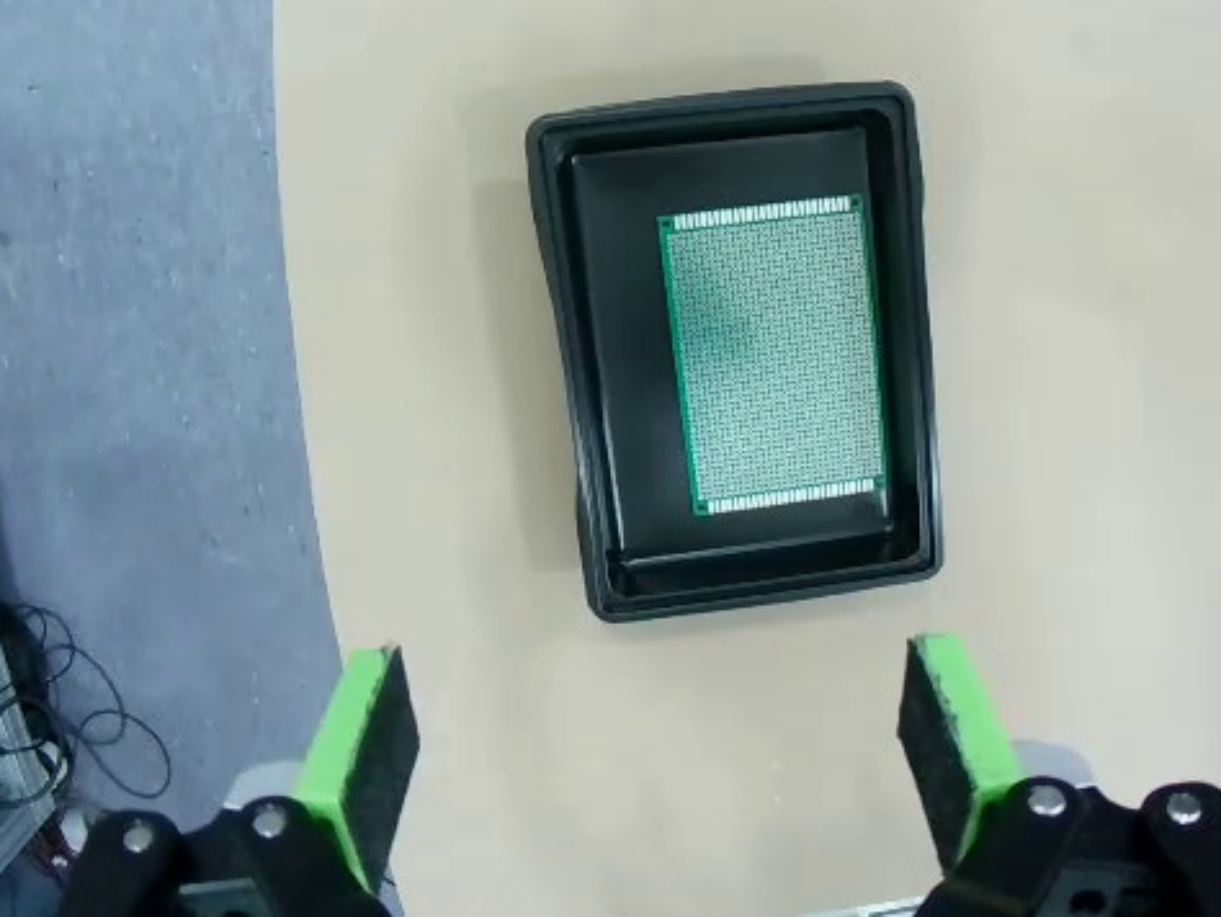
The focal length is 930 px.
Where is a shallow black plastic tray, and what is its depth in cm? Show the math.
Location: (614, 168)
Endpoints: (715, 96), (775, 599)
Apparent span = sqrt((775 - 715)**2 + (599 - 96)**2) = 507 px
Physical span ~ 19.0 cm
Depth = focal length * physical span / apparent span = 930 * 19.0 / 507 = 34.9 cm
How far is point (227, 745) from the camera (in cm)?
136.6
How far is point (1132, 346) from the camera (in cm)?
37.0
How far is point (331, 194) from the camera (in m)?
0.34
